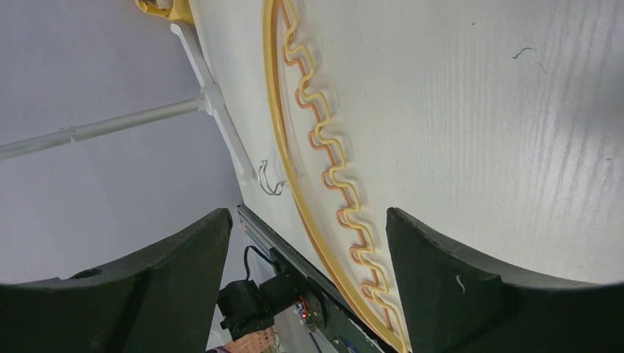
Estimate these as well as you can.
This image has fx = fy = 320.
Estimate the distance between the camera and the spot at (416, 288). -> 108 millimetres.
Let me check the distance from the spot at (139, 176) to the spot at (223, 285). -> 377 millimetres.
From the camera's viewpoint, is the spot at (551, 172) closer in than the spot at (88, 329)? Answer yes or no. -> No.
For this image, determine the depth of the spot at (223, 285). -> 881 millimetres.
